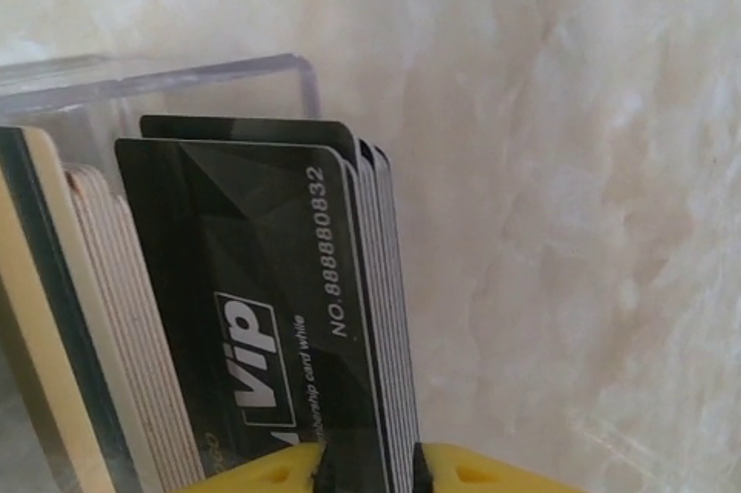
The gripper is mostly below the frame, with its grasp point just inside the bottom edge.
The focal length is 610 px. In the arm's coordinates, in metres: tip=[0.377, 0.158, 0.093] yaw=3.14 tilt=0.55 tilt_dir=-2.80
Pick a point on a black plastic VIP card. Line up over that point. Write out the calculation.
Black plastic VIP card: pixel (243, 223)
Where the gripper would land: (351, 446)
Error right in the picture ~ -0.011 m
Error up in the picture ~ 0.036 m
Picture right, in the arm's axes = (cos(yaw), sin(yaw)) = (cos(3.14), sin(3.14)) = (-1.000, 0.002)
Picture up, in the arm's axes = (-sin(yaw), cos(yaw)) = (-0.002, -1.000)
Move = error right * picture right + error up * picture up = -0.011 * (-1.000, 0.002) + 0.036 * (-0.002, -1.000) = (0.011, -0.036) m
Target = tip + move = (0.377, 0.158) + (0.011, -0.036) = (0.388, 0.122) m
Length of the move = sqrt(0.011**2 + (-0.036)**2) = 0.038 m
Lined up to begin with (within 0.02 m)? 0.038 >= 0.02, so no
